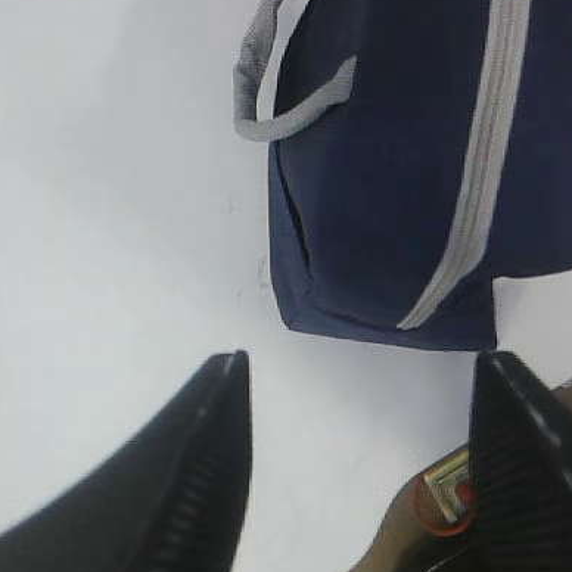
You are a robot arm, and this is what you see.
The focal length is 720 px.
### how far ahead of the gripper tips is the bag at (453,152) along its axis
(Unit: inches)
~7 in.

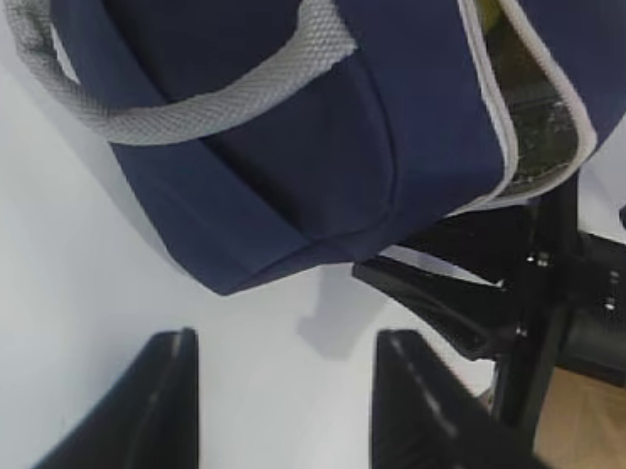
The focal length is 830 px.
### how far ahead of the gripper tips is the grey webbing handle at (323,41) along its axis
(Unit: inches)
~5 in.

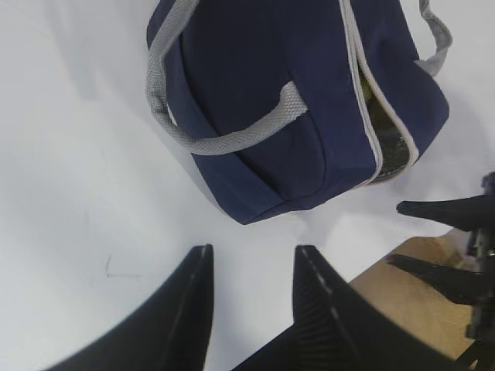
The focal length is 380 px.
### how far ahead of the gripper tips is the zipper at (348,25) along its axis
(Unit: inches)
~6 in.

